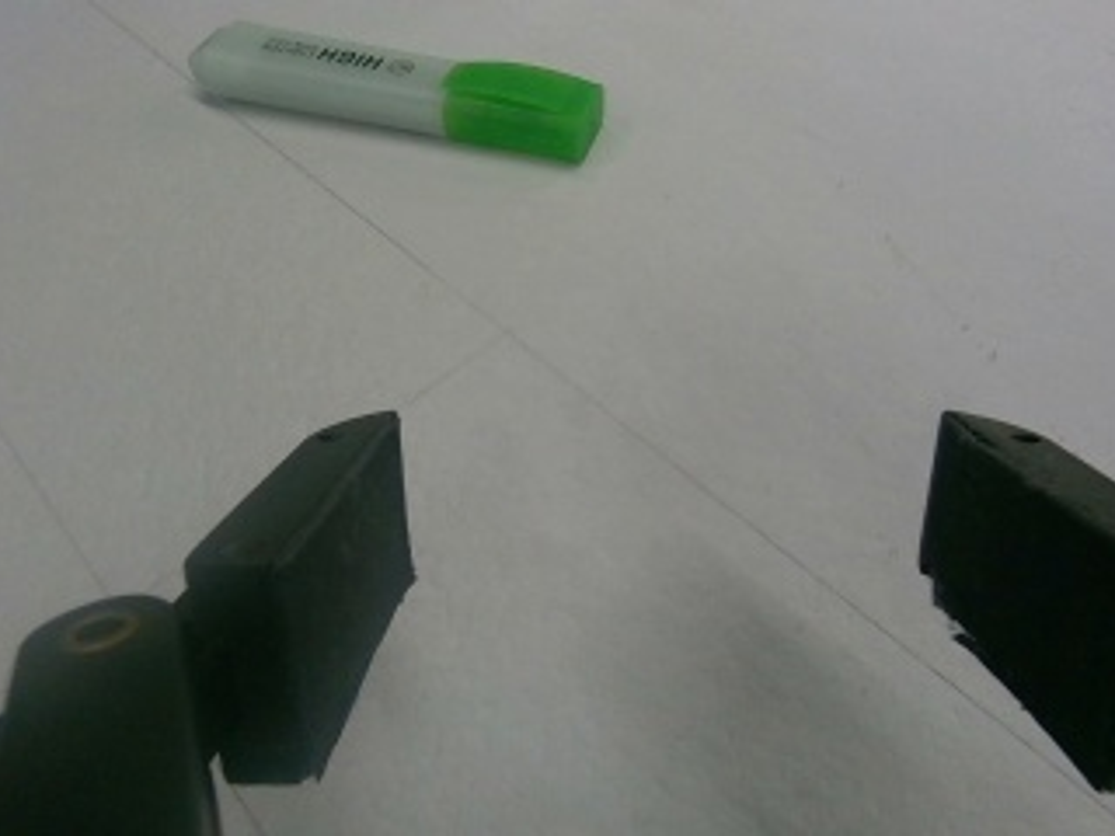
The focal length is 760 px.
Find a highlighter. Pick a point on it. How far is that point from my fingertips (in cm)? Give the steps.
Where the fingertips would meet: at (658, 461), depth ≈ 11.2 cm
Highlighter: at (398, 92), depth ≈ 20.6 cm
Forward = object depth - fingertip depth = 20.6 - 11.2 = 9.4 cm
Right of the fingertips ≈ -6.3 cm
Down from the fingertips ≈ -9.5 cm
Total distance = sqrt(forward^2 + right^2 + down^2) = sqrt(9.4^2 + (-6.3)^2 + (-9.5)^2) = 14.8 cm
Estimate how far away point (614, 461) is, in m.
0.153
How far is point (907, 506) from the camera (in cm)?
14.7
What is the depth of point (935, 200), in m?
0.199
